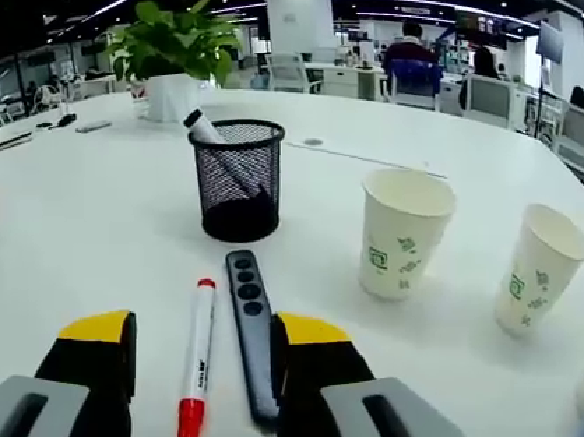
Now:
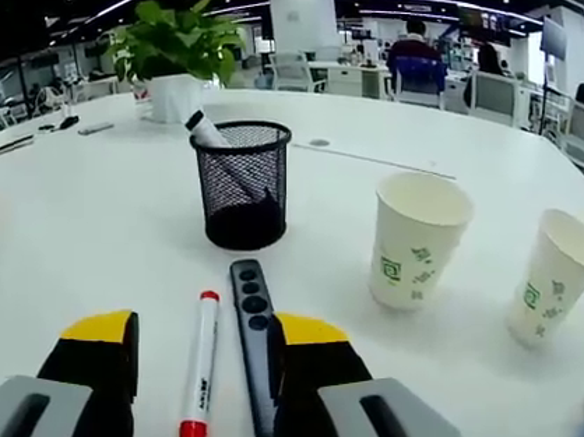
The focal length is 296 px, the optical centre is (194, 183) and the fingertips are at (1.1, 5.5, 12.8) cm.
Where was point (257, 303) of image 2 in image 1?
[252, 291]
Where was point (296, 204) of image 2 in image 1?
[290, 199]
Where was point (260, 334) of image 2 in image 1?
[256, 321]
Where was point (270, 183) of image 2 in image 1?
[264, 178]
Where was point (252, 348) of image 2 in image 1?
[247, 331]
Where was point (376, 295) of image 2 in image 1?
[366, 285]
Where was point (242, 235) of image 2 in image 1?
[237, 228]
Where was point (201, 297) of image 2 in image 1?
[198, 285]
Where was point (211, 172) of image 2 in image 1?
[208, 167]
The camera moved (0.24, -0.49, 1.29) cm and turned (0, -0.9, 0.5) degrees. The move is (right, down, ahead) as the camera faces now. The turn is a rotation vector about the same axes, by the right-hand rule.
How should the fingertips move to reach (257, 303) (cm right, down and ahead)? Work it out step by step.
In image 1: (252, 291)
Lens distortion: too large to triangulate
Depth by eye ≈ 18.6 cm
Right of the camera ≈ 4.3 cm
Down from the camera ≈ 8.2 cm
From the fingertips = (right, down, depth) − fingertips = (4.3, 8.2, 18.6) − (1.1, 5.5, 12.8) = (3.2, 2.7, 5.8) cm
Would the fingertips close on that exact spot? no
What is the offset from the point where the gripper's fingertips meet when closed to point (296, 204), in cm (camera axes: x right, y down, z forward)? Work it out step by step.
In image 1: (290, 199)
Lens distortion: small
Without the rotation = (290, 199) rotated by (0, 0.9, -0.5) degrees = (295, 198)
Parallax in y = 198 − 204 = -6 px, too small to triangulate
Depth by eye ≈ 32.1 cm
Right of the camera ≈ 11.6 cm
Down from the camera ≈ 2.4 cm
From the fingertips = (right, down, depth) − fingertips = (11.6, 2.4, 32.1) − (1.1, 5.5, 12.8) = (10.5, -3.1, 19.3) cm
Would the fingertips close on that exact spot? no
